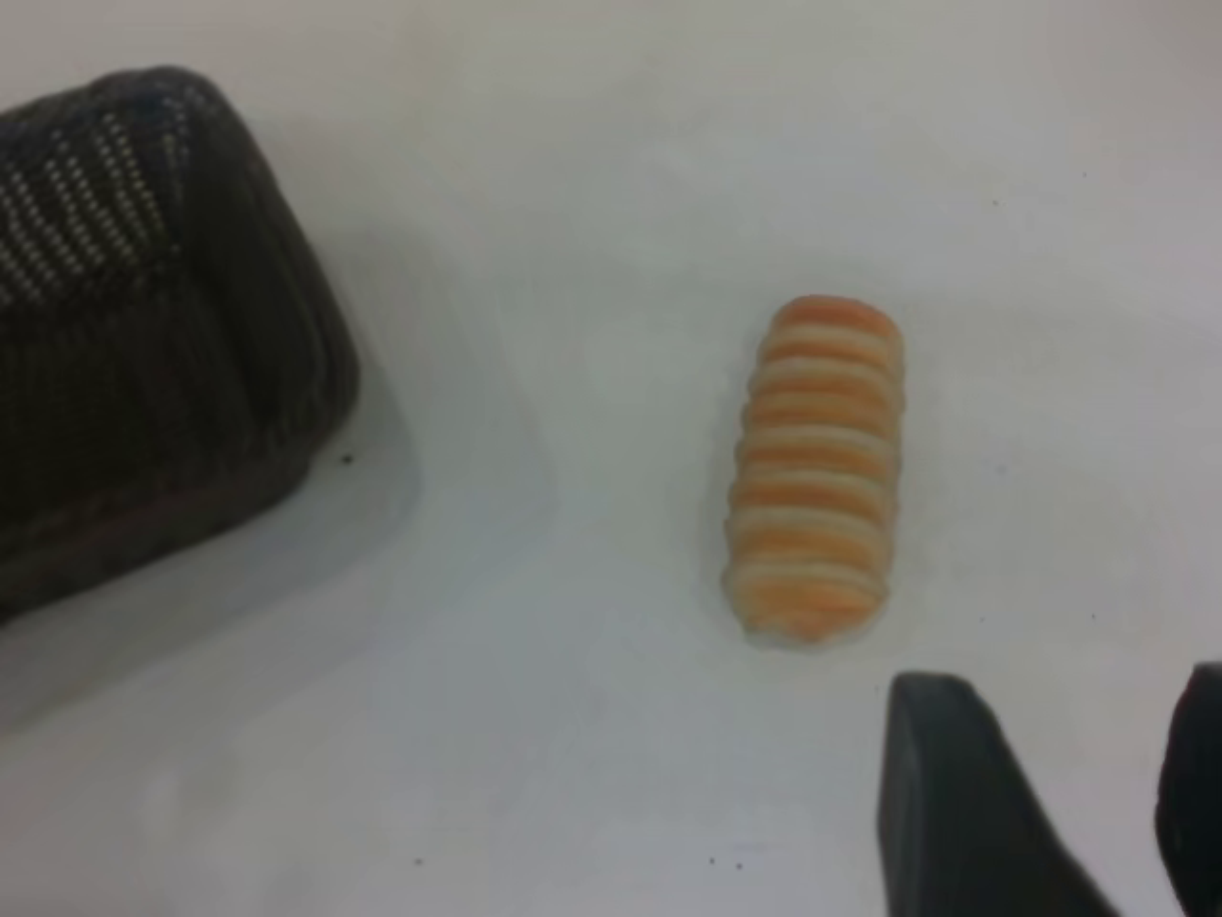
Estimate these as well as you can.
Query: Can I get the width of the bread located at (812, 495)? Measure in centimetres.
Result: 5.9
